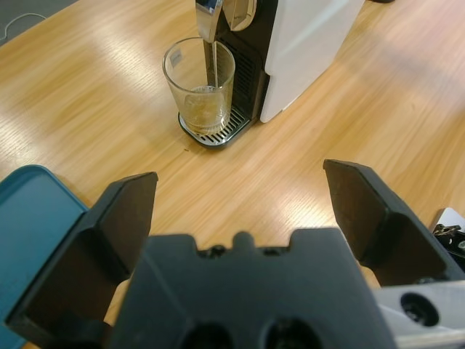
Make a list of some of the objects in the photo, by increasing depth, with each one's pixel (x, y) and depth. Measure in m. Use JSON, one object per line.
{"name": "white coffee machine", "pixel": [279, 48], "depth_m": 0.193}
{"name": "blue tray", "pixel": [37, 210], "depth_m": 0.265}
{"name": "clear glass cup", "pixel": [199, 74], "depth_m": 0.276}

